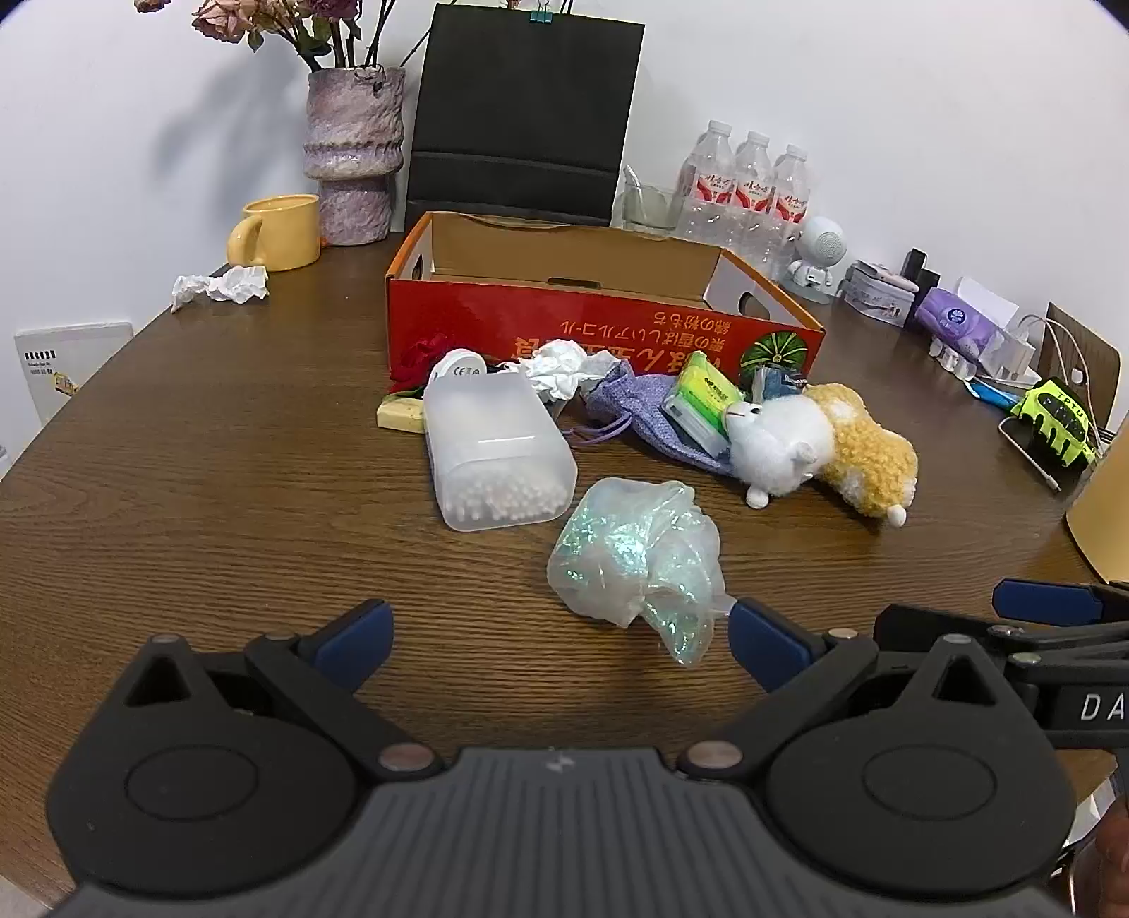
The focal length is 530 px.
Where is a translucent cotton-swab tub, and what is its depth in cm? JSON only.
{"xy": [494, 452], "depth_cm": 23.5}
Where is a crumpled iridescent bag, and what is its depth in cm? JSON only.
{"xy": [638, 557], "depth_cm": 18.4}
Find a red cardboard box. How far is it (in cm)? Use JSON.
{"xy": [494, 318], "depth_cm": 33.6}
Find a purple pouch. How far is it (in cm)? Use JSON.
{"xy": [634, 409], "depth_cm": 29.5}
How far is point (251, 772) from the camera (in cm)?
4.9
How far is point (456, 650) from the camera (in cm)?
19.8
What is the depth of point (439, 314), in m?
0.332
